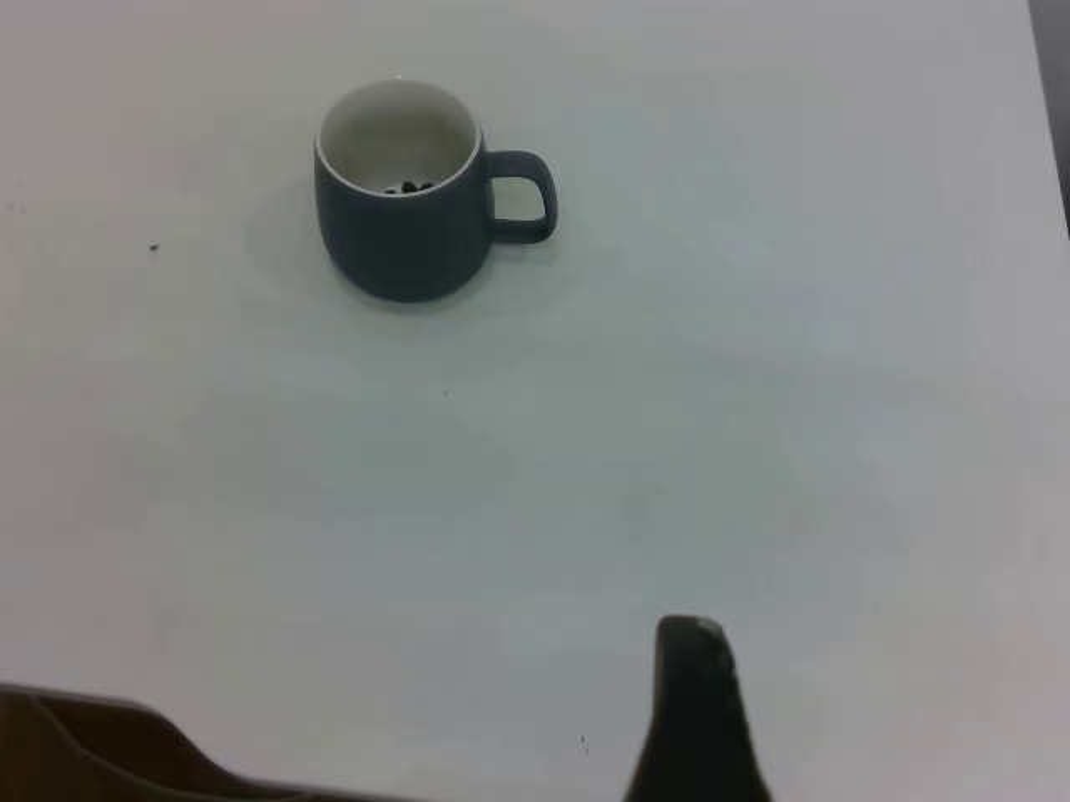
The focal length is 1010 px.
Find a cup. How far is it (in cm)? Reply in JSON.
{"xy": [407, 167], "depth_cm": 57.0}
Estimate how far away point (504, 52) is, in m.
0.648
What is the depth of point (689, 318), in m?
0.555
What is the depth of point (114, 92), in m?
0.627
